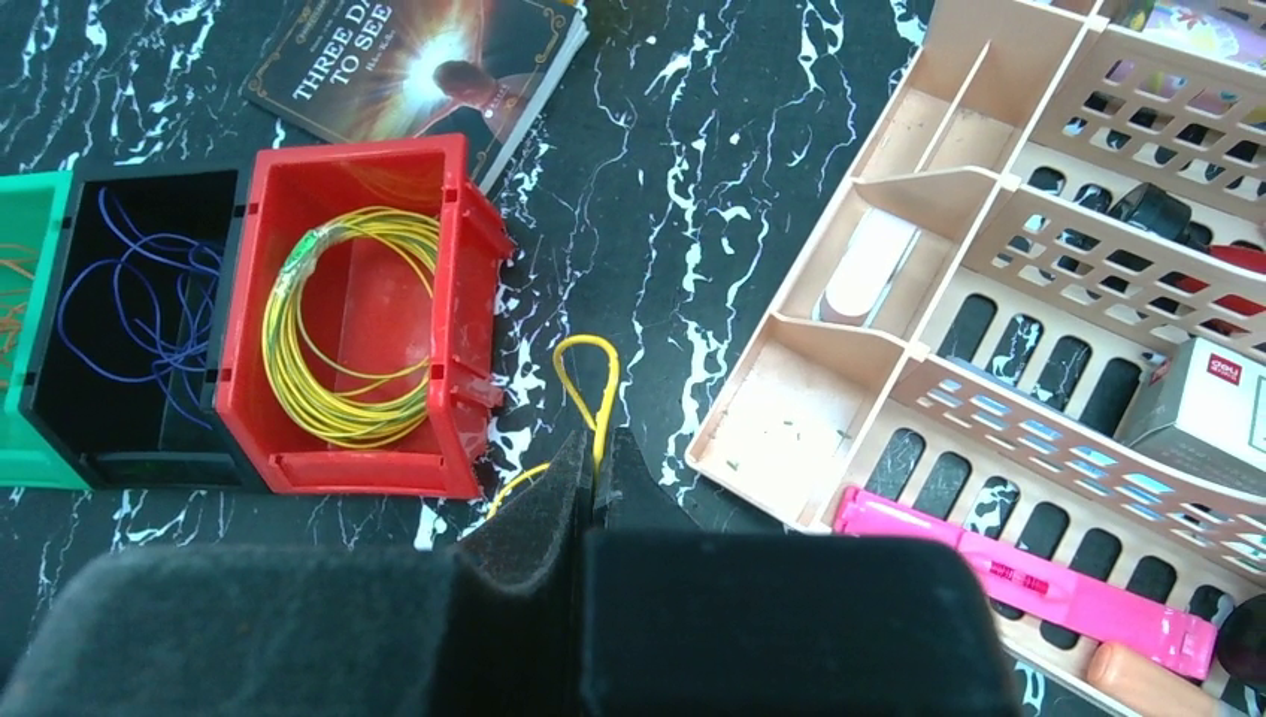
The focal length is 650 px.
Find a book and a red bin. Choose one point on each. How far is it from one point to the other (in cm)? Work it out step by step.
Book: pixel (388, 67), depth: about 42.9 cm
Red bin: pixel (375, 320), depth: about 39.3 cm
Offset in the image plane: about 17.1 cm
Depth offset = 42.9 - 39.3 = 3.6 cm
Straight-line distance = sqrt(offset in the image plane^2 + depth offset^2) = sqrt(17.1^2 + 3.6^2) = 17.5 cm
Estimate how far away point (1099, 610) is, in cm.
28.0
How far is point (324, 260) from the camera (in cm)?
37.6
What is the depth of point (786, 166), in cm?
37.2
